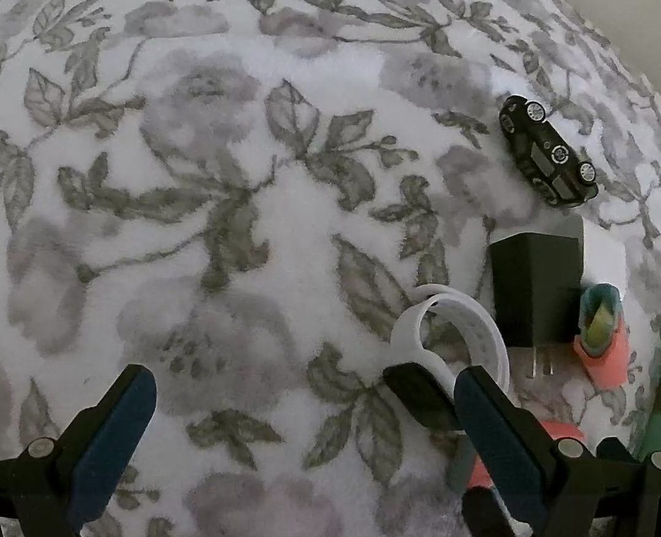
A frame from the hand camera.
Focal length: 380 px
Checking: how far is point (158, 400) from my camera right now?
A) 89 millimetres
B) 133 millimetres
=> B
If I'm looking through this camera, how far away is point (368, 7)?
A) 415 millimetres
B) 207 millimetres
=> B
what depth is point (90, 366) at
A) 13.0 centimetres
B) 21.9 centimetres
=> A
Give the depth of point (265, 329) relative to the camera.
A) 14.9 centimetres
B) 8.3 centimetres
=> A
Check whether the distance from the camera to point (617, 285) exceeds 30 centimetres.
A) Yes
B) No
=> B
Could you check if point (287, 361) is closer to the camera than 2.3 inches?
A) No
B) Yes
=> A
